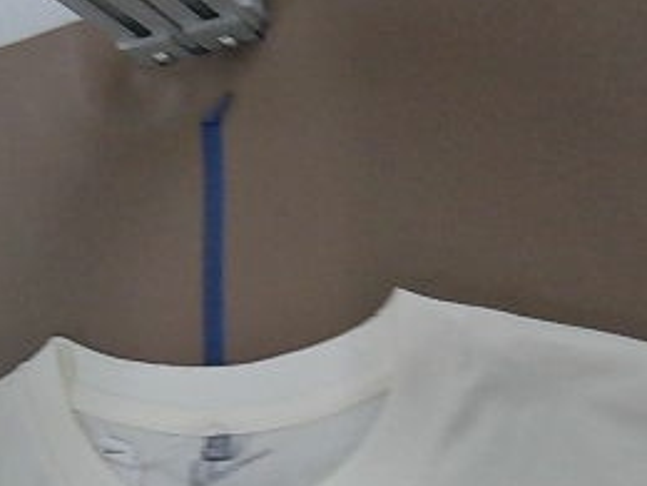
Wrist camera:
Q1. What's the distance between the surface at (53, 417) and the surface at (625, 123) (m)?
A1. roughly 0.266 m

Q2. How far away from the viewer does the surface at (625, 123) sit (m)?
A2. I'd say 0.426 m.

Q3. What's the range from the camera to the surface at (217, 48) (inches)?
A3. Its depth is about 19.9 in.

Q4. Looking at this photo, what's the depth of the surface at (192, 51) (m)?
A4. The depth is 0.507 m.

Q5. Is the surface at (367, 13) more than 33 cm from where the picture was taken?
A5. yep

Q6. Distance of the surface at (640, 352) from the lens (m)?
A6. Estimated at 0.402 m.

